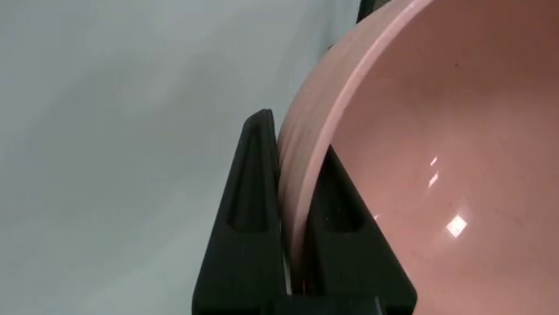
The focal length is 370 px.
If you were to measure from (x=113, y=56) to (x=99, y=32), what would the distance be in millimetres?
12

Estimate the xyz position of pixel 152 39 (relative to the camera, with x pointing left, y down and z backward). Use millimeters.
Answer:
(58, -54, -163)

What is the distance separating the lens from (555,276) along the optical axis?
6.19 inches

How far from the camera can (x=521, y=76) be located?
0.15m

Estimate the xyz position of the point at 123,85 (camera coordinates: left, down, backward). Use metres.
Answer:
(0.073, -0.034, -0.167)

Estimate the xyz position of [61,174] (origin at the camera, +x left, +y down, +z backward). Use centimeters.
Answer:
(10.6, 0.8, -17.3)

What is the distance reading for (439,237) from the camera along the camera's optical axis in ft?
0.56

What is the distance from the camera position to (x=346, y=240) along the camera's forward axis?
77mm

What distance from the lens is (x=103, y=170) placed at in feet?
0.62

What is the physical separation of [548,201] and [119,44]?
0.636 ft

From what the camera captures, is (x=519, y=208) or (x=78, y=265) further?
(x=78, y=265)

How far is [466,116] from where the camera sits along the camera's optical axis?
16.1 centimetres

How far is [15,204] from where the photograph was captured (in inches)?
6.50

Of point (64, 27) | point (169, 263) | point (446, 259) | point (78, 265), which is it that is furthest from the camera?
point (169, 263)

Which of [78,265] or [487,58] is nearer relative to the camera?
[487,58]

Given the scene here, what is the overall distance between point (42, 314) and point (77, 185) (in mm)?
102

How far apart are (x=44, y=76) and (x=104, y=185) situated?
7.4cm

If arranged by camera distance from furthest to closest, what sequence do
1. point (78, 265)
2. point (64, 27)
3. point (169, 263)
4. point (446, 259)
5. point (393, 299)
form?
point (169, 263) > point (78, 265) > point (446, 259) > point (64, 27) > point (393, 299)

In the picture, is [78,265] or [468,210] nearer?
[468,210]

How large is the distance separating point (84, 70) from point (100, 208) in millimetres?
87

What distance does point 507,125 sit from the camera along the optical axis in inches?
6.29

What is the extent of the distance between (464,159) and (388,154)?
3.6cm

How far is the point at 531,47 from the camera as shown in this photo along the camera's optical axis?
13.6 centimetres
